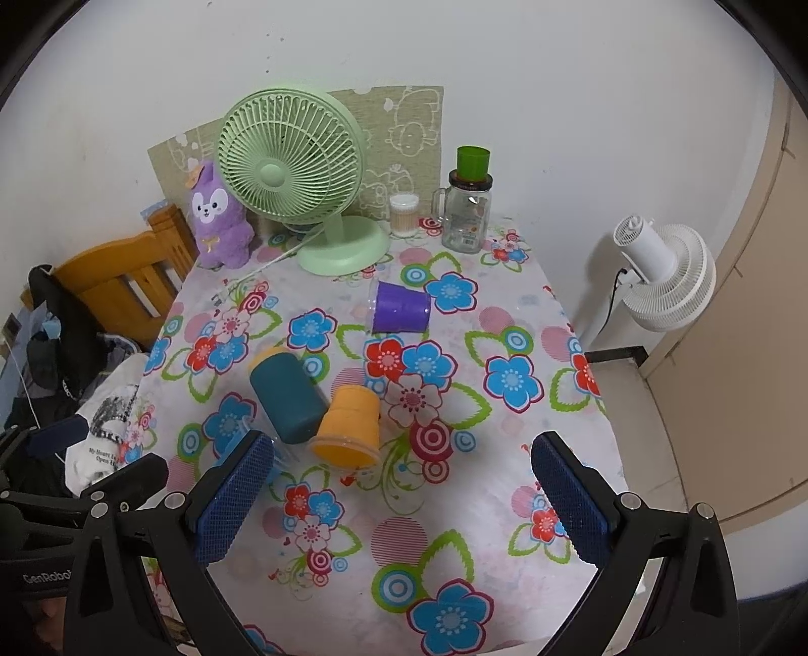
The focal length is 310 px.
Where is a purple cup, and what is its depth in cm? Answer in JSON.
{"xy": [397, 308], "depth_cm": 39.2}
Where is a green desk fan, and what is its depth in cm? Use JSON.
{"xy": [290, 149], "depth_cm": 29.3}
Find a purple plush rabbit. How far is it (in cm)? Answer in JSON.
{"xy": [222, 233], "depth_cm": 49.1}
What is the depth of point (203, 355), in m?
0.424
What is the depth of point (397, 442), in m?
0.340
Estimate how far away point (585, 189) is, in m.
0.563
